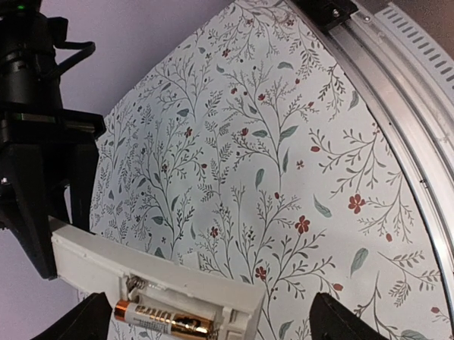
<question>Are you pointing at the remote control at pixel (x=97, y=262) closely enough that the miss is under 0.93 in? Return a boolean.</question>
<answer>false</answer>
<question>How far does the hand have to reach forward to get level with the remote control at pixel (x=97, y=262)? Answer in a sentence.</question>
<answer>Along the tool axis, the remote control at pixel (x=97, y=262) sits beyond the tool tip by 2.4 cm.</answer>
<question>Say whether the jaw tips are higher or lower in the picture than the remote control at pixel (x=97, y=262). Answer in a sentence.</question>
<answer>The jaw tips are lower in the picture.</answer>
